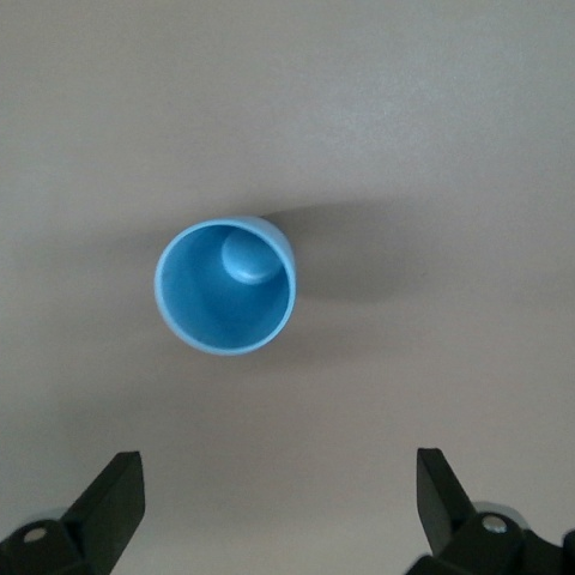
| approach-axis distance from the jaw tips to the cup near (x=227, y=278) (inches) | 8 |
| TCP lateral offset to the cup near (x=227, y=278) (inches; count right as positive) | -2 |
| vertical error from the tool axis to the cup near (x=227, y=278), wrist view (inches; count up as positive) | +2 |
